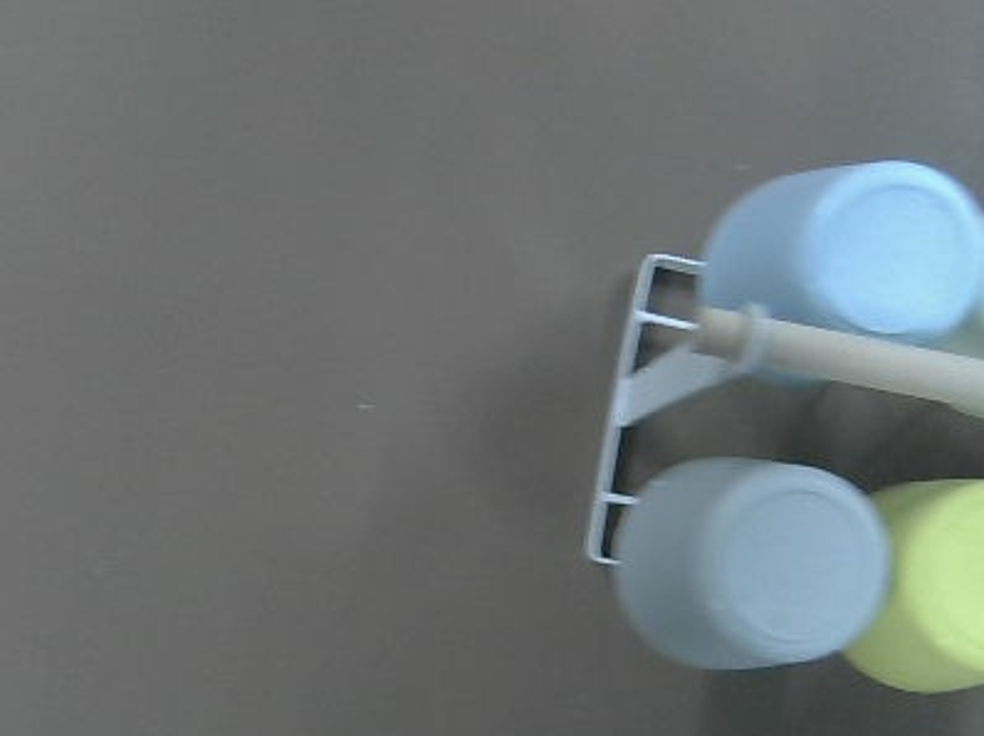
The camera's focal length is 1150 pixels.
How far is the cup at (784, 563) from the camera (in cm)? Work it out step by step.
Actual size ≈ 8.1 cm
Edges: (619, 563), (886, 563)
Size in the image = 886 - 619 = 267 px
Depth = focal length * actual size / size in the image = 1150 * 8.1 / 267 = 34.9 cm
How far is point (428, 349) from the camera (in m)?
0.49
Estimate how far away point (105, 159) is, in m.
0.49
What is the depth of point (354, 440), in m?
0.49
